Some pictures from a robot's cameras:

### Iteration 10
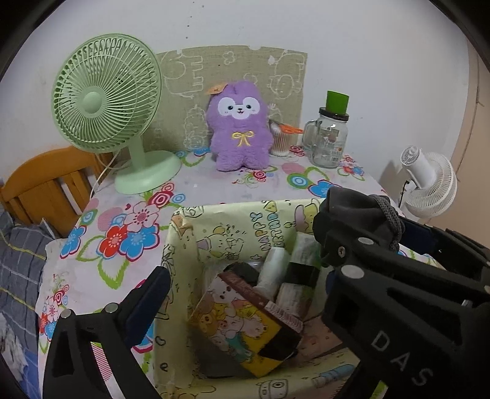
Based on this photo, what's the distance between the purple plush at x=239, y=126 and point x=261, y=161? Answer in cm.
8.8

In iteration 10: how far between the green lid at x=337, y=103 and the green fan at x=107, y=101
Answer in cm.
43.2

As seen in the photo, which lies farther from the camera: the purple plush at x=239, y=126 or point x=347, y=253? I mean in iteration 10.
purple plush at x=239, y=126


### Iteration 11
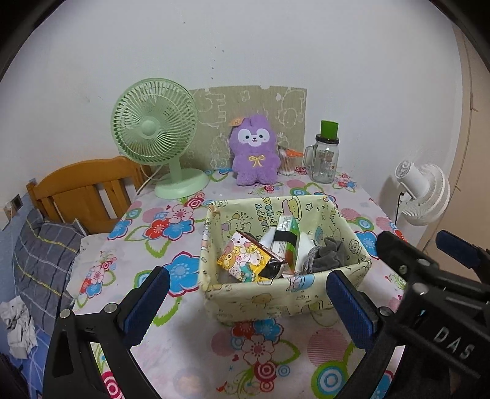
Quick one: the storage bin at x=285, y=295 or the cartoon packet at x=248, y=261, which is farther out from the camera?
cartoon packet

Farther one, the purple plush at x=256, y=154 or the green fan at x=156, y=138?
purple plush

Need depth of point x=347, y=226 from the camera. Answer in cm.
23.1

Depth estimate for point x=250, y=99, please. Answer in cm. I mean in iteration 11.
51.6

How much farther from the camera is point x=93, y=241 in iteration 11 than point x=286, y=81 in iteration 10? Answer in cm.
9.3

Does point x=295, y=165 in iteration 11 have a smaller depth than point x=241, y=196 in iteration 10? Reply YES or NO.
NO

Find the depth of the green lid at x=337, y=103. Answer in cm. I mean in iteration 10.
32.4

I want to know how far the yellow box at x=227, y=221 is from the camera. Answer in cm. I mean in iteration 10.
17.4

